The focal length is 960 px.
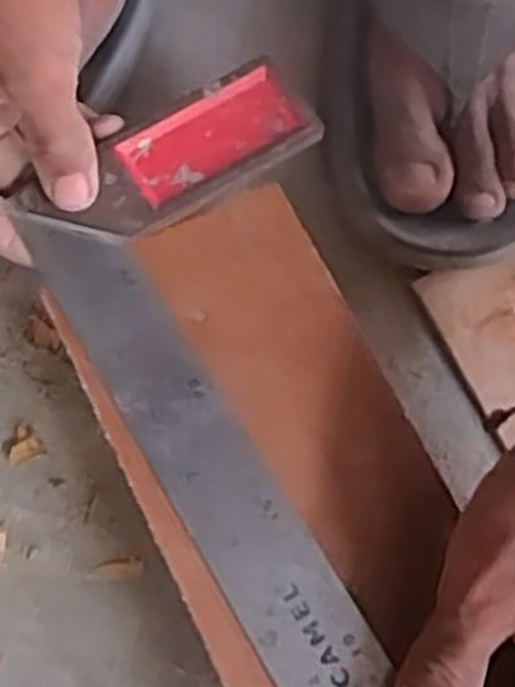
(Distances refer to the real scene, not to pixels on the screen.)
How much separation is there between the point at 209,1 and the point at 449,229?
0.158m

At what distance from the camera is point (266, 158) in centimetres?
37.0

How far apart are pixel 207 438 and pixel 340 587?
0.216 ft

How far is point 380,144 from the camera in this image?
407 mm

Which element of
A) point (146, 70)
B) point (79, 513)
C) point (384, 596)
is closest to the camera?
point (384, 596)

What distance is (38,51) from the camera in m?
0.310

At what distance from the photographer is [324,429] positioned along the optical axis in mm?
357

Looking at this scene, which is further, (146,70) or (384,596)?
(146,70)

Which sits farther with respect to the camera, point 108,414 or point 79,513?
point 79,513

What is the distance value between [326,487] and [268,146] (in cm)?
13.0

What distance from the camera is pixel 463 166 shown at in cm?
40.4

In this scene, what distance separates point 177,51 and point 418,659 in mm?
272

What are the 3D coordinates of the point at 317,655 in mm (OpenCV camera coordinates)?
(19, 100, 334)

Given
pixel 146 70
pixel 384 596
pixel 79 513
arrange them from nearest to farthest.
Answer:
pixel 384 596, pixel 79 513, pixel 146 70

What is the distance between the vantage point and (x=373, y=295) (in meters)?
0.411

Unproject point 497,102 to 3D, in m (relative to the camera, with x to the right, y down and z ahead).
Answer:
(0.101, -0.102, 0.405)

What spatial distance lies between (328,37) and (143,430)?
207mm

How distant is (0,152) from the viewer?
36.3cm

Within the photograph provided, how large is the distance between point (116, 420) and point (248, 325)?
62 mm

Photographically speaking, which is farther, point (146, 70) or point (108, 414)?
point (146, 70)

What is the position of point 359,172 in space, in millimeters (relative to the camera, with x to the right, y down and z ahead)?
(43, -73, 405)

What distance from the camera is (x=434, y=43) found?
395mm

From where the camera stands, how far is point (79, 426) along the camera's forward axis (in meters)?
0.389
